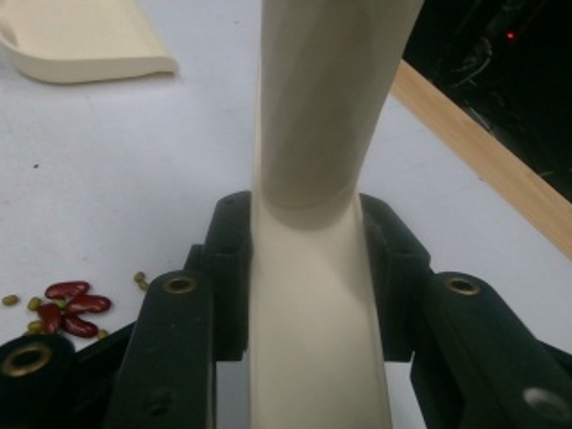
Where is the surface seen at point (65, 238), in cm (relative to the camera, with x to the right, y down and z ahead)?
(-10.2, 1.1, 17.4)

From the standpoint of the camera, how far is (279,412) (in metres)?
0.071

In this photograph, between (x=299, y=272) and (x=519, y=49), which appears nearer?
(x=299, y=272)

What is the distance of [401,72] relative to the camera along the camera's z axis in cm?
40.2

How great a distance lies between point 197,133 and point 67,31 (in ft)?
0.428

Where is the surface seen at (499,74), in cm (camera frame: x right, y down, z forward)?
(90.0, -59.4, 167.9)

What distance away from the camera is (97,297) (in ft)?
0.524

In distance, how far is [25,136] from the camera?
0.203 metres

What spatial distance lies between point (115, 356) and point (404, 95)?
0.360 m

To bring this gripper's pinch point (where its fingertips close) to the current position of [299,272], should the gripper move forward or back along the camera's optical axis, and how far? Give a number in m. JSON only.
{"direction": "back", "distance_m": 0.024}

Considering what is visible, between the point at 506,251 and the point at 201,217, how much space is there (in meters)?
0.192

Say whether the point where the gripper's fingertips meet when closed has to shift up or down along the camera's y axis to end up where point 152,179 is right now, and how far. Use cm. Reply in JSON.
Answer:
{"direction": "up", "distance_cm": 2.8}

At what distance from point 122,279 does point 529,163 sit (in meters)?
1.752

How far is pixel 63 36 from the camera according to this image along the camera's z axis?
10.31 inches

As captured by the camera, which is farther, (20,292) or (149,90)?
(149,90)

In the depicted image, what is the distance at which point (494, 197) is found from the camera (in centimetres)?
28.4

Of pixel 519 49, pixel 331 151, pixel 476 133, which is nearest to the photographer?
pixel 331 151

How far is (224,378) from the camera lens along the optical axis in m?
0.156

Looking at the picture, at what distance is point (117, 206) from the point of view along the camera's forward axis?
19.2 centimetres

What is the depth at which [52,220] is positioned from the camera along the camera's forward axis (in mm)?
177

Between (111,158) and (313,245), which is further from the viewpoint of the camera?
(111,158)

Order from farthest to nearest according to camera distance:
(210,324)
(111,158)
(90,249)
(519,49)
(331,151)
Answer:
(519,49) → (111,158) → (90,249) → (331,151) → (210,324)

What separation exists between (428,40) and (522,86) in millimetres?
449

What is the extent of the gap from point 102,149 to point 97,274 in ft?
0.261

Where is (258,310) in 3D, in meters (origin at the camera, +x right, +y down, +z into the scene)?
(-0.006, 0.021, 0.083)

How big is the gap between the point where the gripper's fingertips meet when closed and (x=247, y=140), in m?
0.151

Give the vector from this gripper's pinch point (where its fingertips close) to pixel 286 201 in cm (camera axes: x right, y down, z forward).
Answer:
(-0.3, -1.2, -1.4)
